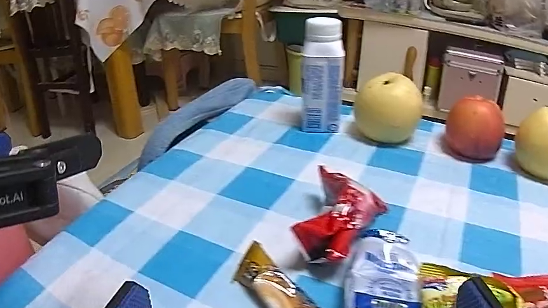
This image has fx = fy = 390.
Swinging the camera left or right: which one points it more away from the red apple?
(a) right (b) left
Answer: b
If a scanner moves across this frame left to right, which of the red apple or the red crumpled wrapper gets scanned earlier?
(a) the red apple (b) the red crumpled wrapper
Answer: b
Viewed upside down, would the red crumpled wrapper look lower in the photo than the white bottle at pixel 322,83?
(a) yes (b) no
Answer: b
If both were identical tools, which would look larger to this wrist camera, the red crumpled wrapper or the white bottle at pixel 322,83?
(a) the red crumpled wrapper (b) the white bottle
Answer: a
